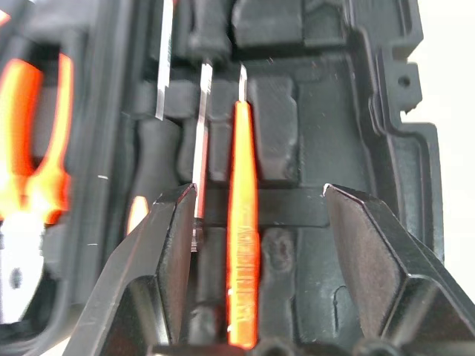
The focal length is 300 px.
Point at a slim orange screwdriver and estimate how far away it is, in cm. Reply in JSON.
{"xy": [244, 245], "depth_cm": 11.4}
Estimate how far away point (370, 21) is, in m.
0.130
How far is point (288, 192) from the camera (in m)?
0.134
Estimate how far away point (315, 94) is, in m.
0.143
